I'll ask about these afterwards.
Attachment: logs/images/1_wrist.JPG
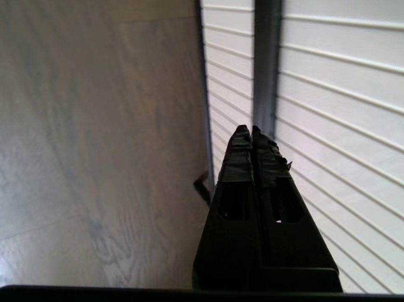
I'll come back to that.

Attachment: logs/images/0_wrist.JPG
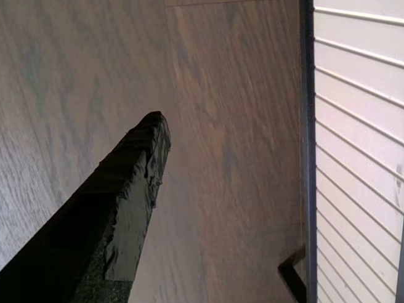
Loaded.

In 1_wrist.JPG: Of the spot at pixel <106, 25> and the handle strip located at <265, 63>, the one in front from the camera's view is the handle strip located at <265, 63>.
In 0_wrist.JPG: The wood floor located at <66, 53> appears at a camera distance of 36.8 cm.
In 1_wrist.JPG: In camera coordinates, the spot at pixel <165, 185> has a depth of 56.9 cm.
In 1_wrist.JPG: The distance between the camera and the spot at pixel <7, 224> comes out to 46.4 cm.
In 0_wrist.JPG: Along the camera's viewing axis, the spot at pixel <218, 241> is 47.4 cm out.
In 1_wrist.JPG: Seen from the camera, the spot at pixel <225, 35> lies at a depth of 29.4 cm.
